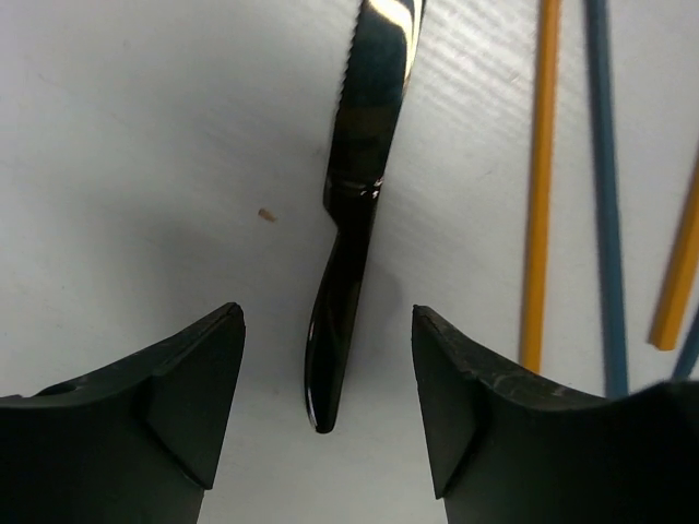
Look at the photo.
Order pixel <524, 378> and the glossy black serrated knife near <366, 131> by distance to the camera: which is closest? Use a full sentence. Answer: Measured from the camera, the closer of pixel <524, 378> and the glossy black serrated knife near <366, 131> is pixel <524, 378>.
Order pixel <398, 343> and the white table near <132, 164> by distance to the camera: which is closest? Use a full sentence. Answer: Measured from the camera, the closer of pixel <398, 343> and the white table near <132, 164> is the white table near <132, 164>.
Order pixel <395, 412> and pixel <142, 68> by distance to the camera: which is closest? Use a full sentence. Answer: Measured from the camera, the closer of pixel <395, 412> and pixel <142, 68> is pixel <142, 68>.
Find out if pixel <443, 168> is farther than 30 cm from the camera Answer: No.
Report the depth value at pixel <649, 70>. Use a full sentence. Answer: The distance from the camera to pixel <649, 70> is 13.2 cm.
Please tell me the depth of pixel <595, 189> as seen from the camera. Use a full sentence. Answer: Pixel <595, 189> has a depth from the camera of 14.7 cm.
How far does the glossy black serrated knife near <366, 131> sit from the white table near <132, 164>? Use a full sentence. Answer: As the crow flies, the white table near <132, 164> to the glossy black serrated knife near <366, 131> is 8.0 cm.
